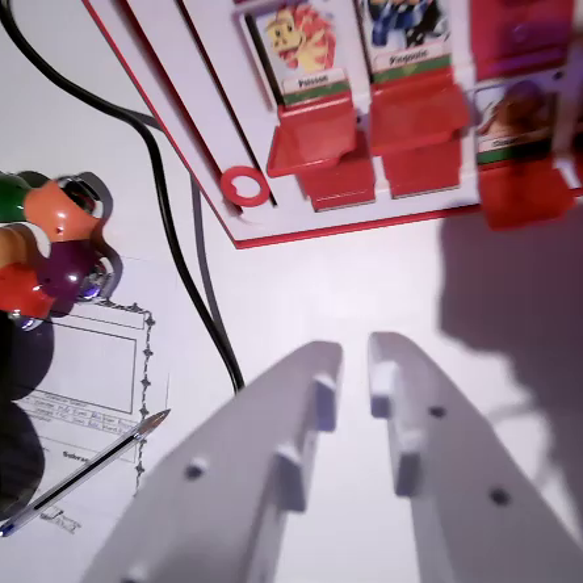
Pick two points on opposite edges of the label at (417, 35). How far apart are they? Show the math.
Physical size ~ 2.4 cm
Edges: (364, 42), (448, 31)
Apparent size = sqrt((448 - 364)**2 + (42 - 31)**2) = 85 px
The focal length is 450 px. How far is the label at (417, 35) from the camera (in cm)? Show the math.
Distance from the camera = focal length * physical size / apparent size = 450 * 2.4 / 85 = 12.7 cm
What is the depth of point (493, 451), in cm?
6.7
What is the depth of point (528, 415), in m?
0.191
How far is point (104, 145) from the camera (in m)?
0.223
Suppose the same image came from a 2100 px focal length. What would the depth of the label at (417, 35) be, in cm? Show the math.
Distance from the camera = focal length * physical size / apparent size = 2100 * 2.4 / 85 = 59.3 cm
